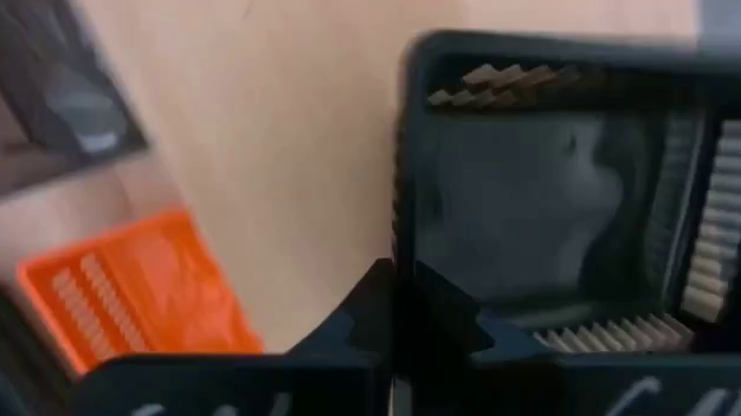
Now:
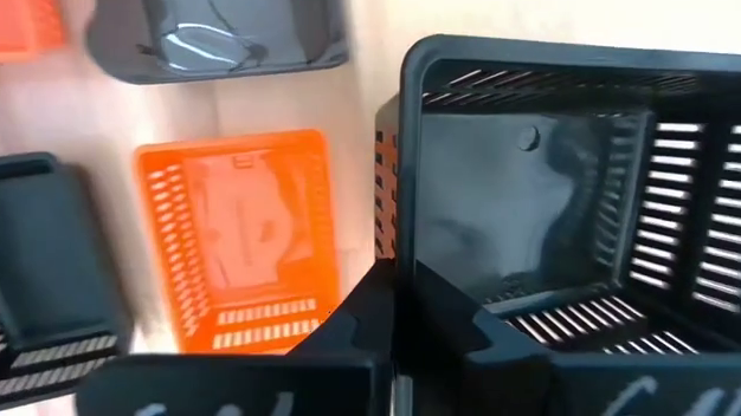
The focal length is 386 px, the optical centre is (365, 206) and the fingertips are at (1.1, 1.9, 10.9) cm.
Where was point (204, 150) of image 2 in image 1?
[109, 237]
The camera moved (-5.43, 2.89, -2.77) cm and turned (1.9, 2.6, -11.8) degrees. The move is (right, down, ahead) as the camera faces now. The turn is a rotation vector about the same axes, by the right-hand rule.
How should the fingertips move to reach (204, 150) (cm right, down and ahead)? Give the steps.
Same point in image 1: (109, 237)
Lens distortion: small
Corrected for the turn = (109, 237) rotated by (-1.9, -2.6, 11.8) degrees = (81, 194)
Disparity in x = 81 - 204 = -123 px
Pixels from centre = 81 - 365 = -284 px
Depth = (focal length * move right - pixels from centre * move ahead) / disparity = (386 * (-5.43) - (-284) * (-2.77)) / (-123) = (-2095.98 - 786.68) / (-123) = -2882.66 / (-123) = 23.4 cm
Right of the camera = (x - centre x) * depth / focal length = (204 - 365) * 23.4 / 386 = -9.8 cm
Down from the camera = (y - centre y) * depth / focal length = (150 - 206) * 23.4 / 386 = -3.4 cm
Offset = (right, down, depth) - fingertips = (-9.8, -3.4, 23.4) - (1.1, 1.9, 10.9) = (-10.9, -5.3, 12.5) cm
Would closing now pinch that exact spot? no
